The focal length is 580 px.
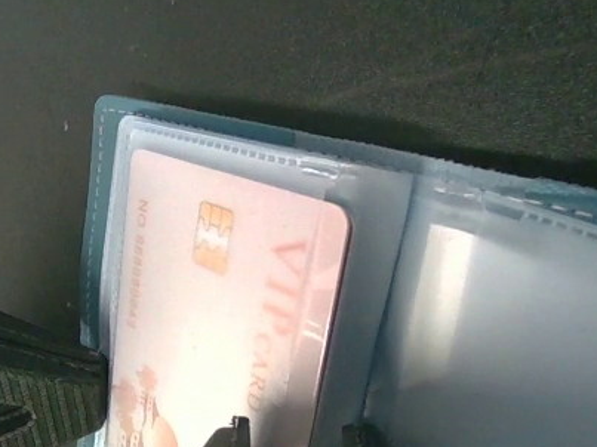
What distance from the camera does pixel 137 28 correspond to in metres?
0.135

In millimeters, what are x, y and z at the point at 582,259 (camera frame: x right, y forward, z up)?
(35, 73, -5)

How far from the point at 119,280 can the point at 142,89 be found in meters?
0.045

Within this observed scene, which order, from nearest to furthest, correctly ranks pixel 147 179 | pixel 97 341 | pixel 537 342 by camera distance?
pixel 537 342 → pixel 147 179 → pixel 97 341

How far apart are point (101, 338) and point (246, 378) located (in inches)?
2.18

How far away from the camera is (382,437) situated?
0.285 feet

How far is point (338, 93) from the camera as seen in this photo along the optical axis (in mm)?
100

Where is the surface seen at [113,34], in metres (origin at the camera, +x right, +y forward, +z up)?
(-0.045, 0.141, 0.046)

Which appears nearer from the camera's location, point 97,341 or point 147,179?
point 147,179

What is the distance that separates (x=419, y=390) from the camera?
0.085m

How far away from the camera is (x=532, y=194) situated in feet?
0.255

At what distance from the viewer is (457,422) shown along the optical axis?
8.1 centimetres

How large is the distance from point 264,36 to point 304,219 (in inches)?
1.71

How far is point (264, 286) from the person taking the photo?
0.090 m

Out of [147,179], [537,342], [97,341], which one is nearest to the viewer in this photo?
[537,342]

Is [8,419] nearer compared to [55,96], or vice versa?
[8,419]

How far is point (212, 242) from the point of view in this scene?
0.098 metres

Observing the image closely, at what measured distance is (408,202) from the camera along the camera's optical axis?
8.4 centimetres

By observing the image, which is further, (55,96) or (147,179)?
(55,96)

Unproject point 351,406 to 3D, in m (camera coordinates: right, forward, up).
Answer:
(0.008, 0.088, -0.028)

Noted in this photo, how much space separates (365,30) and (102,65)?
0.254 feet

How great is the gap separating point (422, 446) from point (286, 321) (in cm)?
2.7
